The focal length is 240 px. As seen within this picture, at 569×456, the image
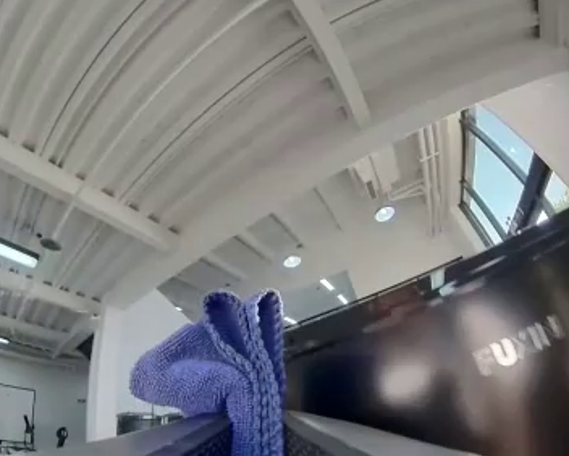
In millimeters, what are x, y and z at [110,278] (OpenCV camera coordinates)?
(-2212, 559, 2580)

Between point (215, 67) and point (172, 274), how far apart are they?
1943 mm

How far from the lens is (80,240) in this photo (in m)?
2.040

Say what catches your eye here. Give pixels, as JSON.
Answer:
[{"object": "cloth", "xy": [241, 439]}, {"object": "fridge", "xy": [558, 390]}]

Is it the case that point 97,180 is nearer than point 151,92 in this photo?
No

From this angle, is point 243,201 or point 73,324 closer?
point 243,201

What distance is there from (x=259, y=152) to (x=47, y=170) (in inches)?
65.51

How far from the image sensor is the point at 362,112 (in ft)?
5.371

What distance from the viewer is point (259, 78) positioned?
1535 mm

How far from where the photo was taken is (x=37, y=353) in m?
2.818

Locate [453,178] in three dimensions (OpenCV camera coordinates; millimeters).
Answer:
(4039, -1335, 5455)

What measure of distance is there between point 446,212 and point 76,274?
7892 mm

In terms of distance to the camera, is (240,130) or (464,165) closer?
(240,130)

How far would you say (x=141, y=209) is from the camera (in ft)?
6.653

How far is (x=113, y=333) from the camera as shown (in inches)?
100.60

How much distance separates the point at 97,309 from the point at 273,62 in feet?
11.926

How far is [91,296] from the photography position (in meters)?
2.721

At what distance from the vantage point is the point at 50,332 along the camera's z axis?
2.887 m
